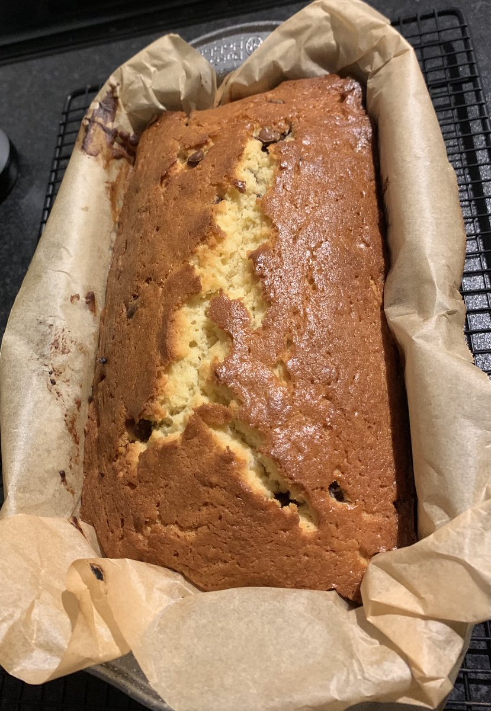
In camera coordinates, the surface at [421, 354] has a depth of 270 mm.
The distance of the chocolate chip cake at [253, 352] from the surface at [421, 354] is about 62 mm.
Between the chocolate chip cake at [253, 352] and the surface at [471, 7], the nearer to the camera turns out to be the chocolate chip cake at [253, 352].
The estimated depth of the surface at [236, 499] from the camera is 268 mm.
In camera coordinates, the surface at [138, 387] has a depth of 293 mm.
